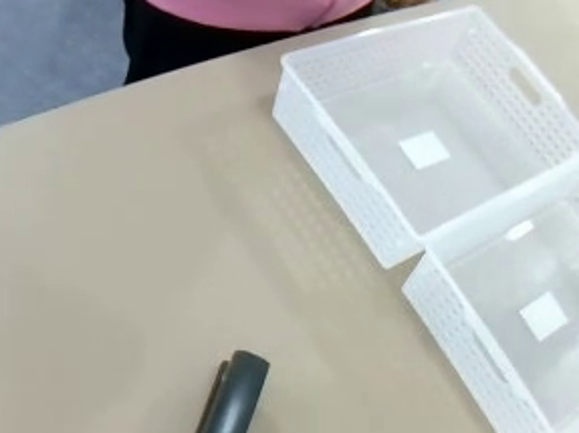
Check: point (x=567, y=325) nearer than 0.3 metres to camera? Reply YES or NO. NO
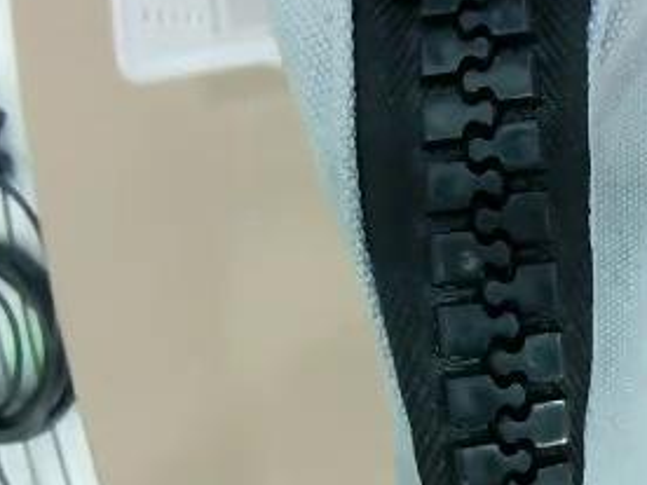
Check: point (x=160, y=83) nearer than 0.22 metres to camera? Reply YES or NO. NO
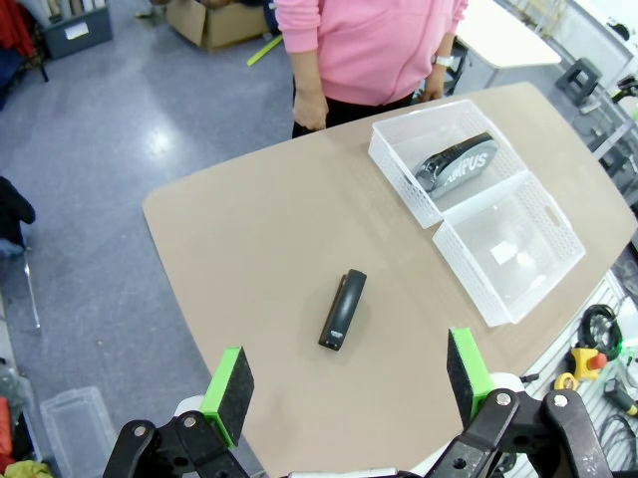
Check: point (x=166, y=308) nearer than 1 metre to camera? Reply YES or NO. NO
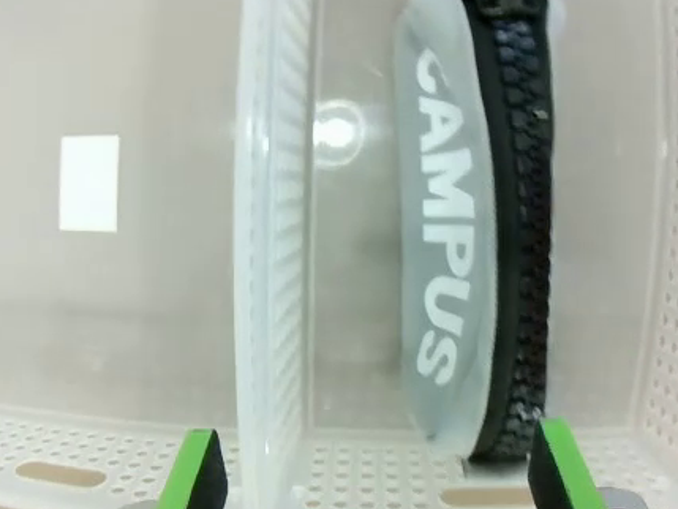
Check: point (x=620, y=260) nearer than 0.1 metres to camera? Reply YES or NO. NO
